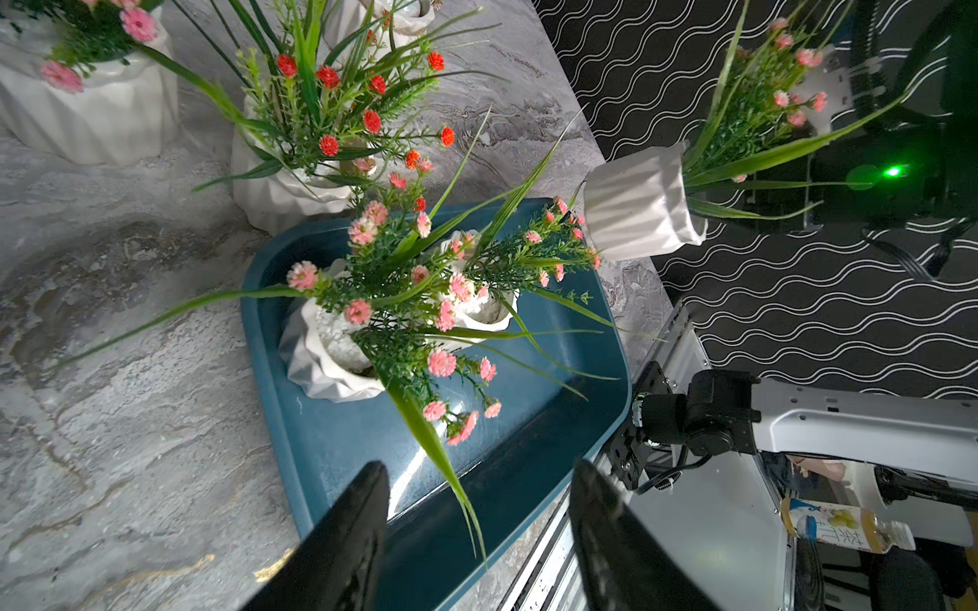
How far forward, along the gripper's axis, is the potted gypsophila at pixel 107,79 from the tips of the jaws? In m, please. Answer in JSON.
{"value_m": 0.139}

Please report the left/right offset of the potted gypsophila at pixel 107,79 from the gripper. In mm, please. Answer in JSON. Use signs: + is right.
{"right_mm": -192}

